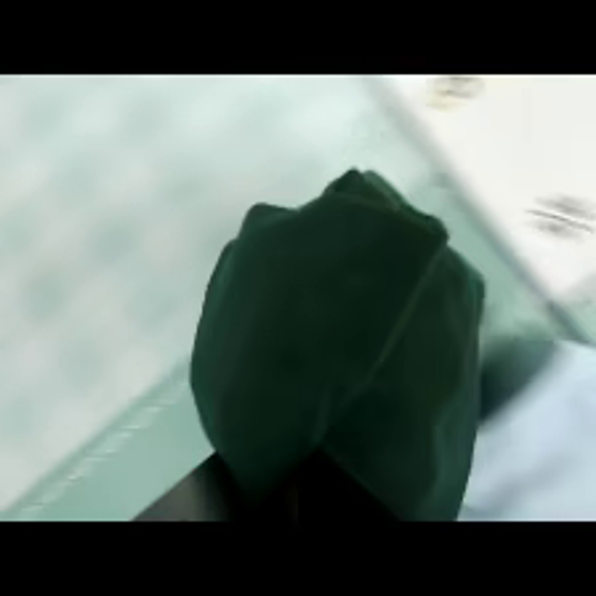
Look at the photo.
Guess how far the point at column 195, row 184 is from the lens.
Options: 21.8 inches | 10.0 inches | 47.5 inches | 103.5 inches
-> 21.8 inches
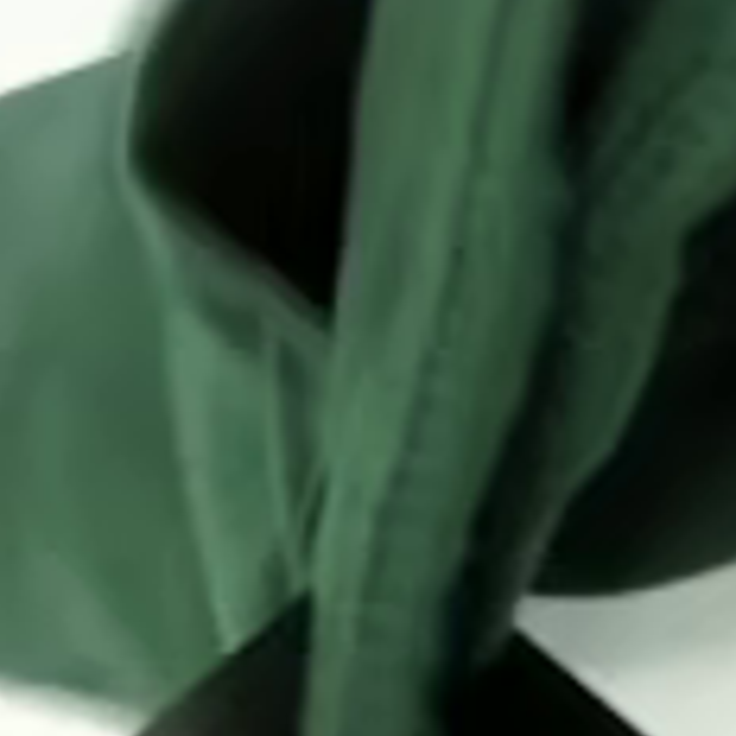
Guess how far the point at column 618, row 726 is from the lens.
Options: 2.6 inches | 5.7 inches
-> 5.7 inches
